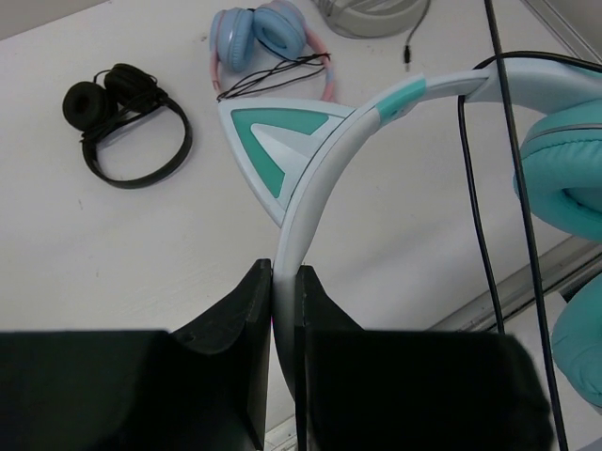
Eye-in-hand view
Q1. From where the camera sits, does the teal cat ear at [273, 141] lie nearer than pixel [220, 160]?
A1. yes

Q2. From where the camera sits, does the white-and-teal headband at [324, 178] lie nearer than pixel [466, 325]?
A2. yes

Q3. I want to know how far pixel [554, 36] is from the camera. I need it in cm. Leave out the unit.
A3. 62.7

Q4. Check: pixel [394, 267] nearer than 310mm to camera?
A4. no

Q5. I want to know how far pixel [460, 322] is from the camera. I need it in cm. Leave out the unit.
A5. 47.5

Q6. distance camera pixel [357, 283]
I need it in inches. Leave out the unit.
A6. 19.0

